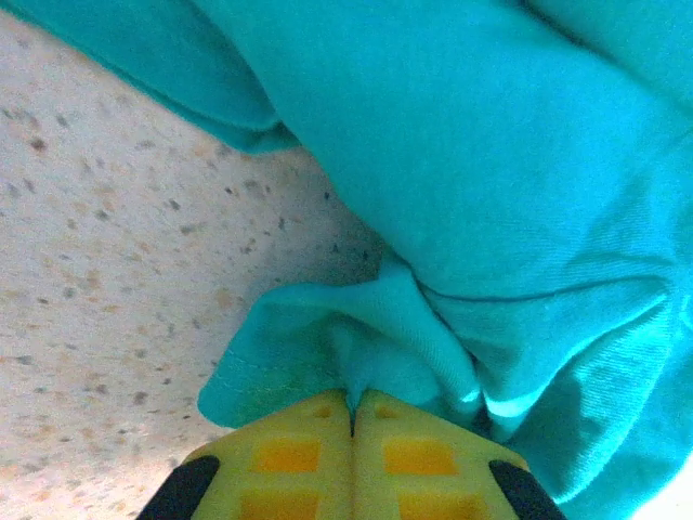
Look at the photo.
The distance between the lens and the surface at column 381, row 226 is 3.4 inches.
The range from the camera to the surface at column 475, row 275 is 3.3 inches.
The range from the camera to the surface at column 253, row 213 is 3.7 inches.
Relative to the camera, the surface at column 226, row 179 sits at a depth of 3.6 inches.
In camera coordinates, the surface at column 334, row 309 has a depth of 3.6 inches.
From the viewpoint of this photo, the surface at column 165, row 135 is 3.4 inches away.
